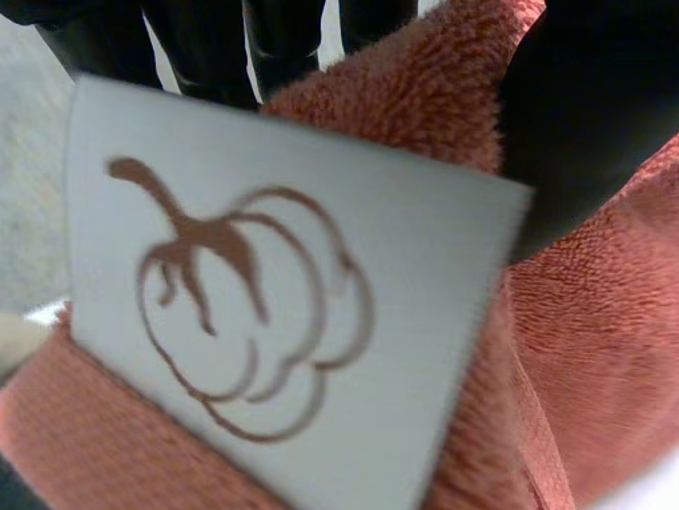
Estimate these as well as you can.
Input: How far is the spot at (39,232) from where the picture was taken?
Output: ~63.2 cm.
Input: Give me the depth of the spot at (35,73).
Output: ~59.6 cm.
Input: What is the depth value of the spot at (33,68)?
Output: ~59.5 cm.
